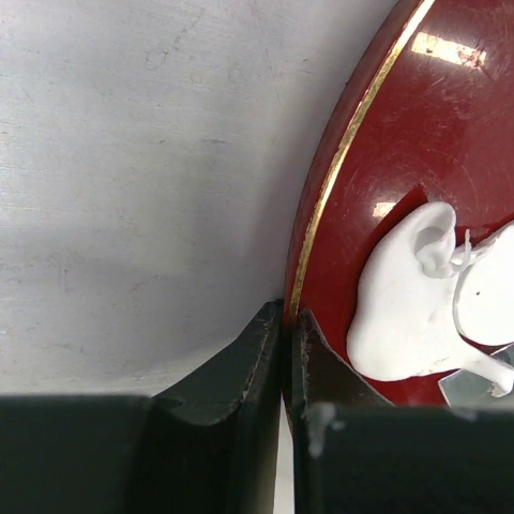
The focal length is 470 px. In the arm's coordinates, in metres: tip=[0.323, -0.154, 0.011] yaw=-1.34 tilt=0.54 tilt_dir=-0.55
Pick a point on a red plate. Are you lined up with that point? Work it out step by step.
Red plate: pixel (495, 82)
Where the gripper would land: (287, 313)
Offset right in the image ≈ 0.065 m
Offset up in the image ≈ 0.068 m
Image right, in the arm's axes = (cos(yaw), sin(yaw)) = (cos(-1.34), sin(-1.34)) = (0.229, -0.973)
Image up, in the arm's axes = (-sin(yaw), cos(yaw)) = (0.973, 0.229)
Move = offset right · image right + offset up · image up = 0.065 · (0.229, -0.973) + 0.068 · (0.973, 0.229) = (0.081, -0.048) m
New position = tip + move = (0.323, -0.154) + (0.081, -0.048) = (0.404, -0.202) m
Length of the move = √(0.081² + (-0.048)²) = 0.094 m
Lined up (within 0.02 m)? 0.094 ≥ 0.02, so no
